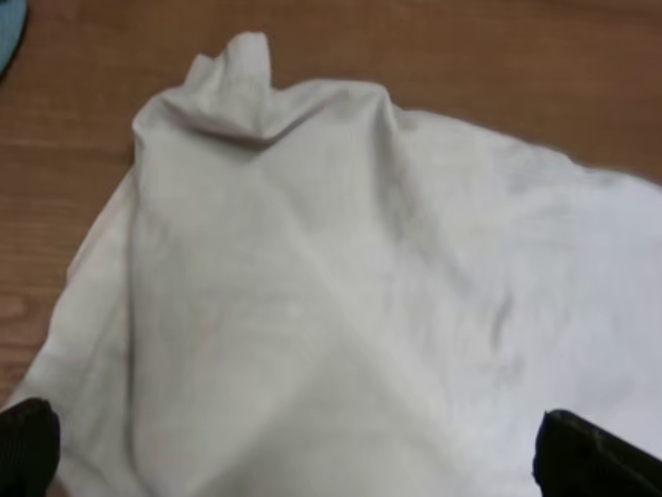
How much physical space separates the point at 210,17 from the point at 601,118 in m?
0.28

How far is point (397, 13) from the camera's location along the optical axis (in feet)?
1.17

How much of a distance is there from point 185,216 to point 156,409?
107mm

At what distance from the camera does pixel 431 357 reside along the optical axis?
0.30 metres

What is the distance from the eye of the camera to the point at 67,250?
0.27 m

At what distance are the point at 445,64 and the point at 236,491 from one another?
0.30m

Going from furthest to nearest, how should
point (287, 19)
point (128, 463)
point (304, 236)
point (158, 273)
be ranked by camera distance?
point (287, 19) → point (304, 236) → point (158, 273) → point (128, 463)

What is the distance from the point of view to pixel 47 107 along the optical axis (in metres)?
0.28

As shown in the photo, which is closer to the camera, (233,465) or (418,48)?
(233,465)

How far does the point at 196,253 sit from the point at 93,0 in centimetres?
17.9

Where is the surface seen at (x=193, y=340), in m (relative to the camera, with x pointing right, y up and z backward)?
(-0.075, -0.050, -0.268)

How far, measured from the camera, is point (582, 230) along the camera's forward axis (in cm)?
33.8

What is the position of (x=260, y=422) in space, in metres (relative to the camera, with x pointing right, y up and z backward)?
(-0.038, -0.093, -0.265)

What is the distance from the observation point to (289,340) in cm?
28.0

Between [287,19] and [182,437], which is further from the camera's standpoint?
[287,19]

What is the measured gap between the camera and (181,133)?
11.51 inches

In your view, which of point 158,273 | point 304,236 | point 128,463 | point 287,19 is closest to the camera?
point 128,463

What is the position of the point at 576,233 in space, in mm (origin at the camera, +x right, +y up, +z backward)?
(160, 9, -337)

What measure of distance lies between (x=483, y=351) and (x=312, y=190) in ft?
0.46

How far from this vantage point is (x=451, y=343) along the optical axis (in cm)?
30.0

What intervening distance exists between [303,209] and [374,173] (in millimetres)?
50

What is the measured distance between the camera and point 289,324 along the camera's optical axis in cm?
28.2

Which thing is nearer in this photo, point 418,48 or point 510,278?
point 510,278
